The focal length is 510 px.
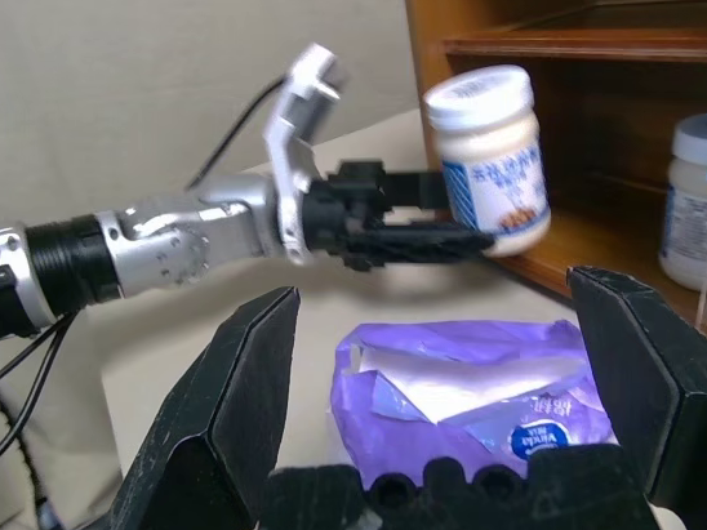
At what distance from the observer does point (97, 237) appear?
0.977ft

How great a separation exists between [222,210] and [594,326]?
0.841 feet

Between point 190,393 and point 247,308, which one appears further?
point 247,308

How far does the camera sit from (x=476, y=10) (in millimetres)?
357

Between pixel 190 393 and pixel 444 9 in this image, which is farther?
pixel 444 9

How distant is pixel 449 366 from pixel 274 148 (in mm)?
166

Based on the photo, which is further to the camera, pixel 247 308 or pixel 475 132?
pixel 475 132

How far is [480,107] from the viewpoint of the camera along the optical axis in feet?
0.867

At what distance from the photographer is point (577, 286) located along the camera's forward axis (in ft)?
0.345

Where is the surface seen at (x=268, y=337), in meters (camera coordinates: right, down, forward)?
(-0.015, 0.013, 0.092)

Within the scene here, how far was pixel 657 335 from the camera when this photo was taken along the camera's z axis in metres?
0.074

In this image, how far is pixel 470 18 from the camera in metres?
0.356

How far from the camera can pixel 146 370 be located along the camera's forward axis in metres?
0.340

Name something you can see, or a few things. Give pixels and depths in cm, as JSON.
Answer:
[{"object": "purple box", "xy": [480, 386], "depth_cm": 20.7}]

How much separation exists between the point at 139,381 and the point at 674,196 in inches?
13.63

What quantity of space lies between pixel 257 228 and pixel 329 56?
11.3 centimetres

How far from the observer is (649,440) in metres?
0.072

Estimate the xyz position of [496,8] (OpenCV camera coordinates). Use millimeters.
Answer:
(105, -189, 365)
